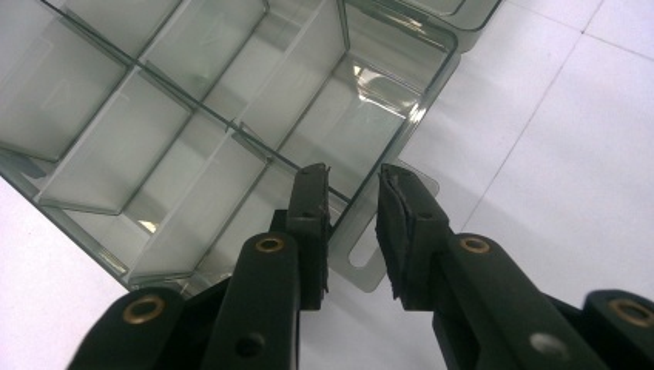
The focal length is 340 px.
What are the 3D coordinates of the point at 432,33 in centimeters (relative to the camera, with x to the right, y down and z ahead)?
(3.5, -5.0, 11.0)

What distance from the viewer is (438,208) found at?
0.077 m

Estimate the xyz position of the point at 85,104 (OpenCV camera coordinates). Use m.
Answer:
(-0.120, -0.040, 0.165)

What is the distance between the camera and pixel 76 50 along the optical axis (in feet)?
0.487

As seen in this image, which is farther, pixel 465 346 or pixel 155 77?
pixel 155 77

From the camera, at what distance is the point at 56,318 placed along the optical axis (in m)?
0.156

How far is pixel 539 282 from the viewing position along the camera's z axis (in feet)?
0.419

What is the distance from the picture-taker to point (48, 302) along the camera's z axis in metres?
0.158

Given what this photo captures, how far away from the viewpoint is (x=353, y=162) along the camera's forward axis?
14.6 cm

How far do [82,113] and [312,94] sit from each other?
0.383 ft

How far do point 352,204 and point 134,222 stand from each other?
4.69 inches

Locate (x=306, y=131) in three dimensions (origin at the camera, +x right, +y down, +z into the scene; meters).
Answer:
(-0.009, -0.024, 0.152)

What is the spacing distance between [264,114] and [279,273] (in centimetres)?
7.7

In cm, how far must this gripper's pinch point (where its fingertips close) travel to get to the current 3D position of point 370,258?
3.7

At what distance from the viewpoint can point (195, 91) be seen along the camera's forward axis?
156mm

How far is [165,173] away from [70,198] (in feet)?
0.127

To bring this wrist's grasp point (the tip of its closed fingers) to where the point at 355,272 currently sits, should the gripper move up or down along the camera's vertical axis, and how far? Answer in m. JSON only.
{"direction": "down", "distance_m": 0.029}

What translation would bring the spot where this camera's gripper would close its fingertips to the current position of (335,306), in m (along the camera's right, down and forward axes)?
(-0.005, 0.043, 0.025)

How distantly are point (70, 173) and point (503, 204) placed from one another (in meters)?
0.168

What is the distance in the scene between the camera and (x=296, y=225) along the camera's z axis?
7.6cm

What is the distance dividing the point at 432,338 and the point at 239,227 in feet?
0.299

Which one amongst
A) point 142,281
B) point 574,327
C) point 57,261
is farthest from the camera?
point 57,261

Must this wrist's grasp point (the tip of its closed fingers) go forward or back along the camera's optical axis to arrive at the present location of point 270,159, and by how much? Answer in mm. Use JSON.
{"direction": "forward", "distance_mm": 37}

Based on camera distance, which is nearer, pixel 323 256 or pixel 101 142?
pixel 323 256

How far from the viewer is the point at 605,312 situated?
0.183 feet

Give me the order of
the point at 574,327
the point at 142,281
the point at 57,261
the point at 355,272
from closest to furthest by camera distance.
1. the point at 574,327
2. the point at 142,281
3. the point at 355,272
4. the point at 57,261

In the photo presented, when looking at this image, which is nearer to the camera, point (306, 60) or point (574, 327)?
point (574, 327)
